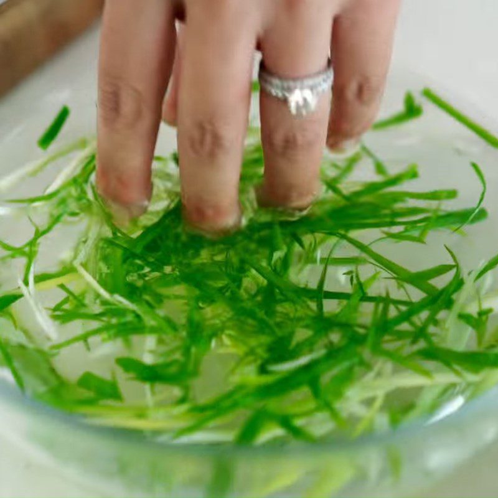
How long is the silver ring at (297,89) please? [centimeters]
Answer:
1.8 centimeters
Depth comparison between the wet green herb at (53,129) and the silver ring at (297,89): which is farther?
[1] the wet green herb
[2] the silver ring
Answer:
[1] the wet green herb
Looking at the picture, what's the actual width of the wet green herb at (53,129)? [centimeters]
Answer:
0.4 centimeters
